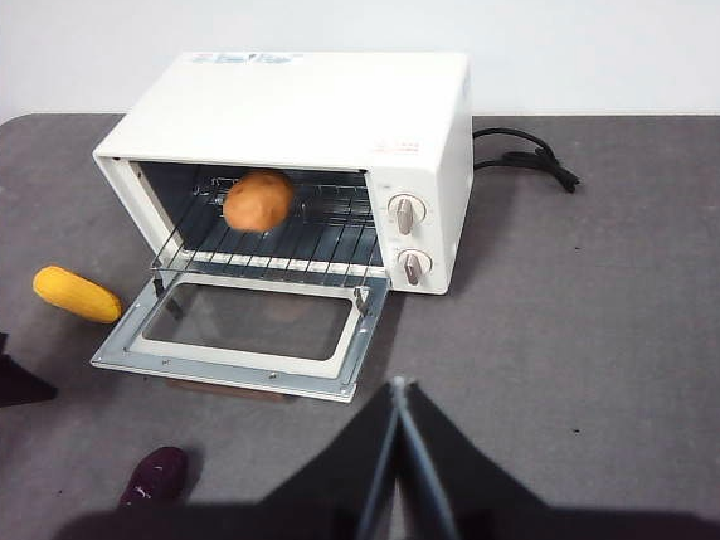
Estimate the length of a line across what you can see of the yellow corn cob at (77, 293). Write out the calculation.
Real size ≈ 4.2 cm
Opposite edges: (70, 311), (85, 278)
Size in the image = sqrt((85 - 70)^2 + (311 - 278)^2) = 36 px
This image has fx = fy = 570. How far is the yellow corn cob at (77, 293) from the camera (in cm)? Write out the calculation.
Distance from the camera = focal length * real size / size in the image = 570 * 4.2 / 36 = 66.5 cm
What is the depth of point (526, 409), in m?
0.564
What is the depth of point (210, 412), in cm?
59.8
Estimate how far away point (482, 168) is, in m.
0.815
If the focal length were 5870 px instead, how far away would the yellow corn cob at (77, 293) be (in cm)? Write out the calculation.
Distance from the camera = focal length * real size / size in the image = 5870 * 4.2 / 36 = 684.8 cm
